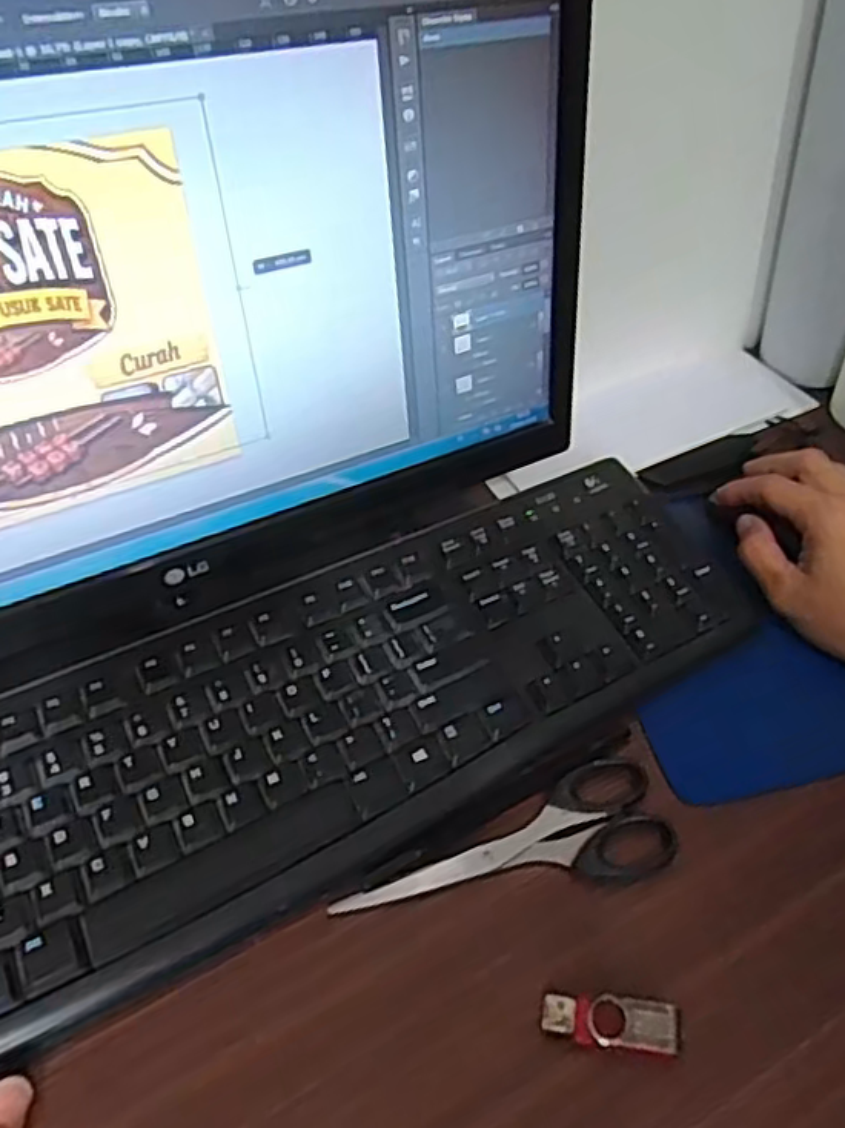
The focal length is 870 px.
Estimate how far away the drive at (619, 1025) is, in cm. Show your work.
Edges: (540, 1015), (681, 1031)
Physical size across the line of sight ≈ 5.5 cm
Apparent size = √((681 − 540)² + (1031 − 1015)²) = 142 px
Depth = focal length × physical size / apparent size = 870 × 5.5 / 142 = 33.7 cm
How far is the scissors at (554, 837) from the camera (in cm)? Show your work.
Edges: (330, 917), (642, 766)
Physical size across the line of sight ≈ 15.4 cm
Apparent size = √((642 − 330)² + (917 − 766)²) = 347 px
Depth = focal length × physical size / apparent size = 870 × 15.4 / 347 = 38.6 cm
